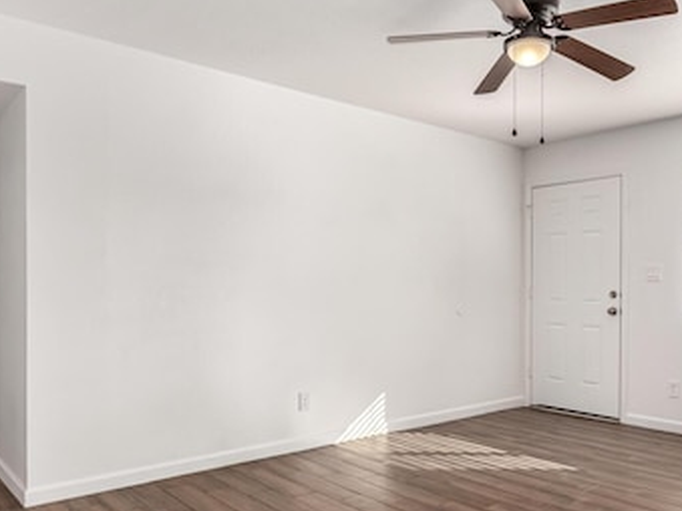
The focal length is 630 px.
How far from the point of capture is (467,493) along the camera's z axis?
3548mm

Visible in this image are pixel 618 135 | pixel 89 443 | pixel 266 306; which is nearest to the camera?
pixel 89 443

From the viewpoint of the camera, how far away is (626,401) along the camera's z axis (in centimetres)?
520

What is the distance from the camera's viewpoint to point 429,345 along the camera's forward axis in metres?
5.45

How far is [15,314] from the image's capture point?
3.98 meters

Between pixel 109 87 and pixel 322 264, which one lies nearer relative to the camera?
pixel 109 87

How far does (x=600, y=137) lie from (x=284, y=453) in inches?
152

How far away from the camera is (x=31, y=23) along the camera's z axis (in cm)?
377

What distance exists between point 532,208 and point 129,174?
3836 millimetres

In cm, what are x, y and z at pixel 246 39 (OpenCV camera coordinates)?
(-52, -124, 382)

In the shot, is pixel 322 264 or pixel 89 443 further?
pixel 322 264

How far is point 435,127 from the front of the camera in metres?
5.58

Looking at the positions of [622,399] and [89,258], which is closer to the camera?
[89,258]

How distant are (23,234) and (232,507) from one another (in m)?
1.95

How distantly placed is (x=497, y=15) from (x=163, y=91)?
212 centimetres

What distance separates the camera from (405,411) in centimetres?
527

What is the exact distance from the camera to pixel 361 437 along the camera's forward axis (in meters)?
4.98

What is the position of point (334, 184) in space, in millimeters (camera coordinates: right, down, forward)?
(-23, -542, 4918)

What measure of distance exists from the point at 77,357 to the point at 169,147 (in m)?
1.39

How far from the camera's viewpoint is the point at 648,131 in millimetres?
5155

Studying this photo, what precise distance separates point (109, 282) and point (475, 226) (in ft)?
10.8

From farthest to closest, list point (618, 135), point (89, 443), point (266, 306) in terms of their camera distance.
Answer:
point (618, 135)
point (266, 306)
point (89, 443)

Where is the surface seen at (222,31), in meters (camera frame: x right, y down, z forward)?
(-0.64, -1.25, 3.73)
